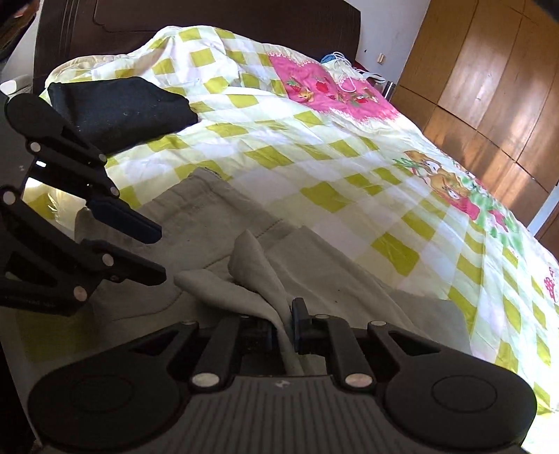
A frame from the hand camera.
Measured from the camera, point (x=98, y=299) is 0.147 m away.
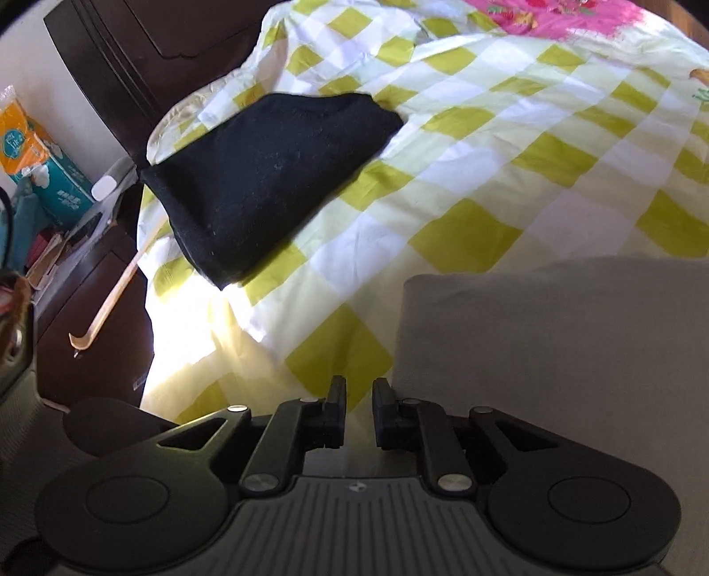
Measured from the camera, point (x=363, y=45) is 0.400 m away.
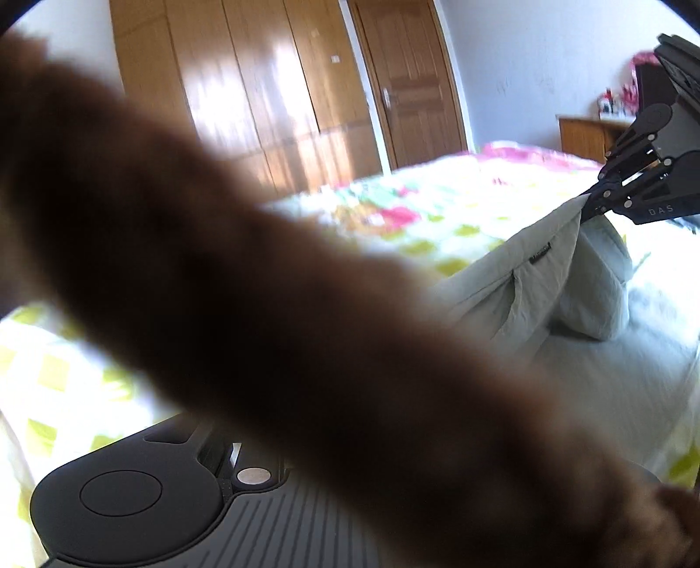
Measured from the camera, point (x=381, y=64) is 2.476 m away.
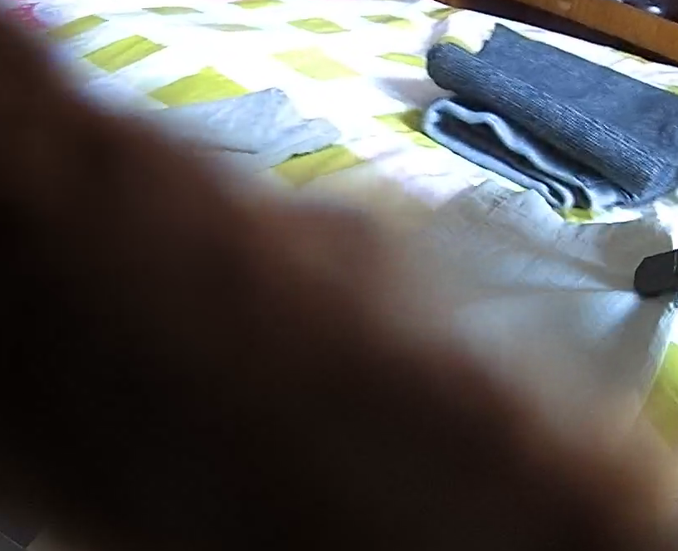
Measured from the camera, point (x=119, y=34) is 0.509 m away.
